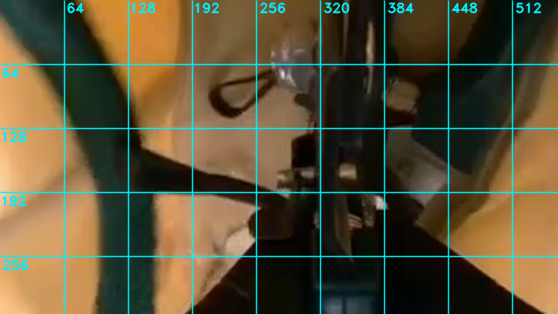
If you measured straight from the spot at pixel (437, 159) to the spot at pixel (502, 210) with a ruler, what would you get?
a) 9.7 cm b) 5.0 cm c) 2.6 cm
c) 2.6 cm
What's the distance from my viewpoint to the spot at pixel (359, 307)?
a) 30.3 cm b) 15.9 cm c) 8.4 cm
c) 8.4 cm
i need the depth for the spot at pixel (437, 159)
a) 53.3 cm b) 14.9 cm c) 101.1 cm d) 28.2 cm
b) 14.9 cm
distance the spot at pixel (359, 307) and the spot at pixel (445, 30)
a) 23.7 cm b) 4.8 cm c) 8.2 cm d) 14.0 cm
c) 8.2 cm
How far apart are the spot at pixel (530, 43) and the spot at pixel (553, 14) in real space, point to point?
0.8 cm
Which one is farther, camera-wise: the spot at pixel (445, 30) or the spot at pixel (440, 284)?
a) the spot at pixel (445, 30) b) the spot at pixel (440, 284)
a) the spot at pixel (445, 30)
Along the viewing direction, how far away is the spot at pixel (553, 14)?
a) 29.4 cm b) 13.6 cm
b) 13.6 cm
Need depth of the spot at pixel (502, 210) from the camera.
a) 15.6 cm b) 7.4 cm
a) 15.6 cm
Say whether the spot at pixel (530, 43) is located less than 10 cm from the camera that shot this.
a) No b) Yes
a) No
